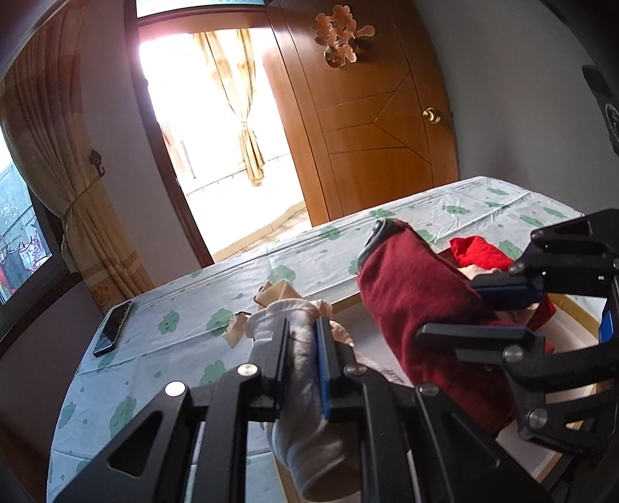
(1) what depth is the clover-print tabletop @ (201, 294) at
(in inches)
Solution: 15.7
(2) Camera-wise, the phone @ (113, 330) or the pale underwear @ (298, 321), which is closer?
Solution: pale underwear
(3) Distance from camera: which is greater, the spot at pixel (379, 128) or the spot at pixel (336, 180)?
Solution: spot at pixel (336, 180)
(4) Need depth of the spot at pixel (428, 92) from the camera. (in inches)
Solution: 25.0
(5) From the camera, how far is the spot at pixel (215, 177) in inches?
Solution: 76.0
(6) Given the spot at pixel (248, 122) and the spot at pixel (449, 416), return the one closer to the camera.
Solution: spot at pixel (449, 416)
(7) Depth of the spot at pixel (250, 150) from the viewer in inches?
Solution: 78.9
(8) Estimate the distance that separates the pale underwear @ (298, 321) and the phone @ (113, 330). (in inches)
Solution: 18.3
